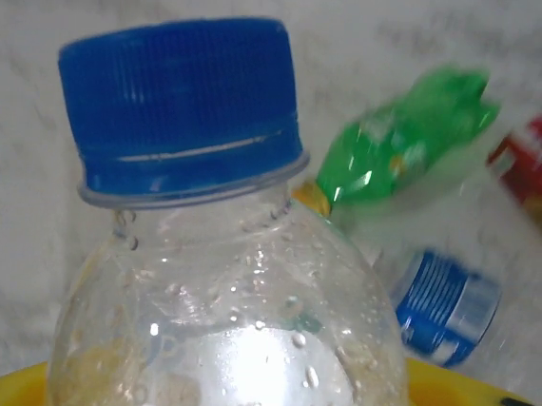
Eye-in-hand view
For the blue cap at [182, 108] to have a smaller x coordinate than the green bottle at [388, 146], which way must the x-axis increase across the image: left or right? right
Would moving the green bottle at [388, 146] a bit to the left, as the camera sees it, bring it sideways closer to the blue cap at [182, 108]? yes
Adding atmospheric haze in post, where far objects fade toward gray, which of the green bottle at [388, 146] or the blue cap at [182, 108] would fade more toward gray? the green bottle
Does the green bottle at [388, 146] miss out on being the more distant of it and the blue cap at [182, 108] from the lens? no
